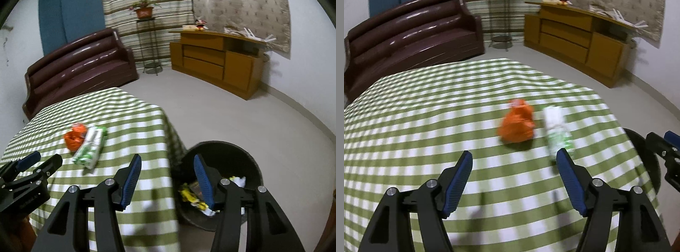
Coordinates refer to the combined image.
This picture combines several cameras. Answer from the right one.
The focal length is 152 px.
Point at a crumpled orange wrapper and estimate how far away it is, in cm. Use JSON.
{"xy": [518, 125], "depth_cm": 16.5}
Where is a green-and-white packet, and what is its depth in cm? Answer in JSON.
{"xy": [557, 133], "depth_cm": 17.0}
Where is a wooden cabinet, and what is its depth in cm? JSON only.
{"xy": [581, 35], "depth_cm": 124.9}
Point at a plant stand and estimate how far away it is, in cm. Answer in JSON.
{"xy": [502, 39], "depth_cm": 189.7}
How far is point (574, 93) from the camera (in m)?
0.263
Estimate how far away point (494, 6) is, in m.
1.641
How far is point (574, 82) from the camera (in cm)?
133.5
